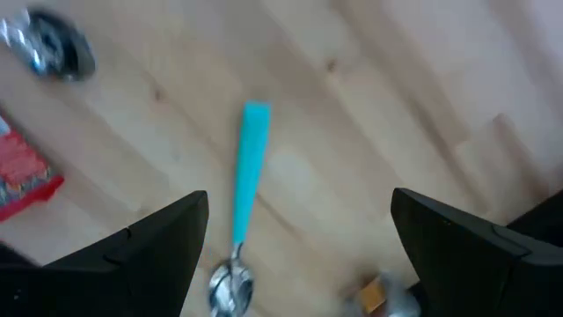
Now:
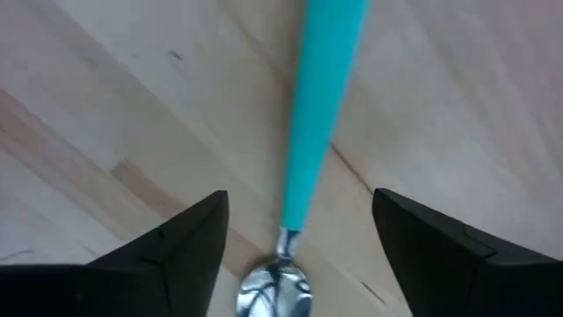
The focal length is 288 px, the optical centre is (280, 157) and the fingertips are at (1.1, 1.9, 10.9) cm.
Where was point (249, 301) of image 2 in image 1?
[215, 285]
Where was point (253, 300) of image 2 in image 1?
[218, 284]
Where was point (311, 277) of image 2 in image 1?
[252, 271]
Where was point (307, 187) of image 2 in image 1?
[244, 218]
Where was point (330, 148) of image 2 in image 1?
[257, 196]
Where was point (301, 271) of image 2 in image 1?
[244, 266]
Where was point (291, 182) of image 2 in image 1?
[236, 216]
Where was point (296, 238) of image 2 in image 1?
[242, 247]
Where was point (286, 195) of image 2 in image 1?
[234, 223]
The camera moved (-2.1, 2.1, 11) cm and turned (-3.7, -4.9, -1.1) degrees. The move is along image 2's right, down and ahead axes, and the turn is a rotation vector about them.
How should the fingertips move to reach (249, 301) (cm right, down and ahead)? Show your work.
In image 1: (215, 285)
Lens distortion: small
Corrected for the turn = (215, 285) rotated by (3.7, 4.9, 1.1) degrees = (240, 261)
Parallax in y = 261 - 301 = -40 px
Pixels from centre = 261 - 157 = 104 px
Depth = (focal length * move down - pixels from centre * move ahead) / parallax = (288 * 2.1 - 104 * 11) / (-40) = (604.8 - 1144) / (-40) = -539.2 / (-40) = 13.5 cm
Right of the camera = (x - centre x) * depth / focal length = (249 - 280) * 13.5 / 288 = -1.5 cm
Down from the camera = (y - centre y) * depth / focal length = (301 - 157) * 13.5 / 288 = 6.8 cm
From the fingertips = (right, down, depth) - fingertips = (-1.5, 6.8, 13.5) - (1.1, 1.9, 10.9) = (-2.6, 4.9, 2.6) cm
Between the fingers? no
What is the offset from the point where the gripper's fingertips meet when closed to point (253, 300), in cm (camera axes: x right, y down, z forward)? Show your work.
In image 1: (218, 284)
Lens distortion: small
Corrected for the turn = (218, 284) rotated by (3.7, 4.9, 1.1) degrees = (242, 260)
Parallax in y = 260 - 300 = -40 px
Pixels from centre = 260 - 157 = 103 px
Depth = (focal length * move down - pixels from centre * move ahead) / parallax = (288 * 2.1 - 103 * 11) / (-40) = (604.8 - 1133) / (-40) = -528.2 / (-40) = 13.2 cm
Right of the camera = (x - centre x) * depth / focal length = (253 - 280) * 13.2 / 288 = -1.2 cm
Down from the camera = (y - centre y) * depth / focal length = (300 - 157) * 13.2 / 288 = 6.6 cm
From the fingertips = (right, down, depth) - fingertips = (-1.2, 6.6, 13.2) - (1.1, 1.9, 10.9) = (-2.3, 4.7, 2.3) cm
Between the fingers? no
